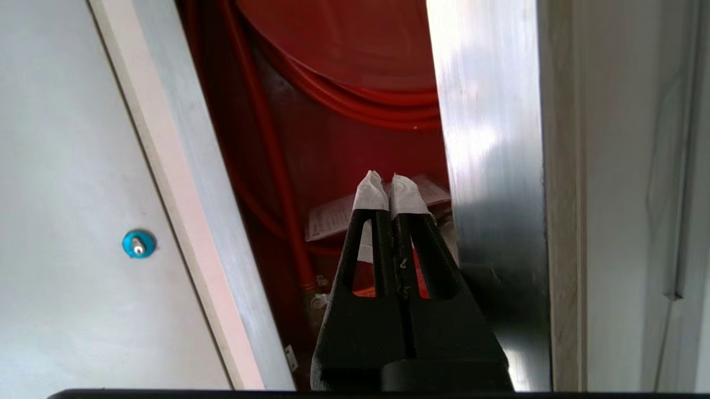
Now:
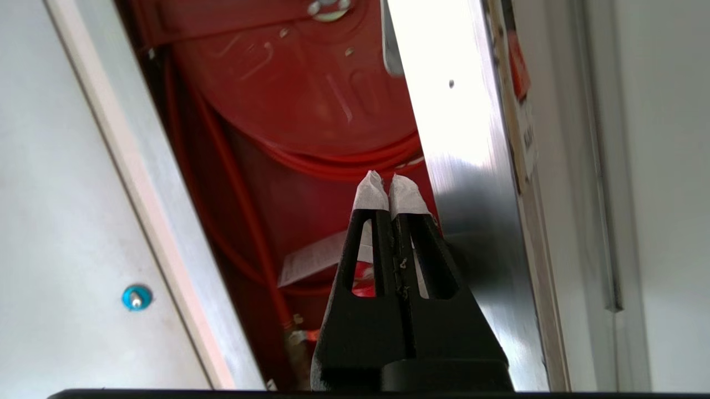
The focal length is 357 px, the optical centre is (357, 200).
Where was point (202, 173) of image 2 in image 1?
[224, 101]
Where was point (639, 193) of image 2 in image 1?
out of view
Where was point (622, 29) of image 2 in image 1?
out of view
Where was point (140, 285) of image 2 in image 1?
[143, 230]
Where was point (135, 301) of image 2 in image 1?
[137, 248]
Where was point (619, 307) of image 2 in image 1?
[678, 295]
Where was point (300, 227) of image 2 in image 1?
[329, 178]
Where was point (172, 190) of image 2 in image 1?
[191, 111]
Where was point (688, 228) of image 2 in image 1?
out of view
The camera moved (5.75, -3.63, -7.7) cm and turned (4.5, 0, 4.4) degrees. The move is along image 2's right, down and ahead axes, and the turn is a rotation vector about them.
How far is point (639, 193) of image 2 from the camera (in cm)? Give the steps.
In image 1: out of view, so can't triangulate
Depth by eye ~ 50.6 cm
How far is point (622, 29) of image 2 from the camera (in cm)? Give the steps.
In image 1: out of view, so can't triangulate
Depth by eye ~ 46.4 cm
